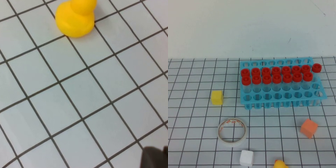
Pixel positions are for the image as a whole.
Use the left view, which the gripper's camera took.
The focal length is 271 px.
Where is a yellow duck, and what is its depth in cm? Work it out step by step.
Location: (76, 13)
Opposite edges: (56, 10), (94, 14)
Apparent size = √((94 − 56)² + (14 − 10)²) = 38 px
Physical size ≈ 4.4 cm
Distance = focal length × physical size / apparent size = 271 × 4.4 / 38 = 31.4 cm
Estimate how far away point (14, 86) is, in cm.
28.7
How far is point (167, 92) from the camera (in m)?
0.305
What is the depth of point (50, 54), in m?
0.309
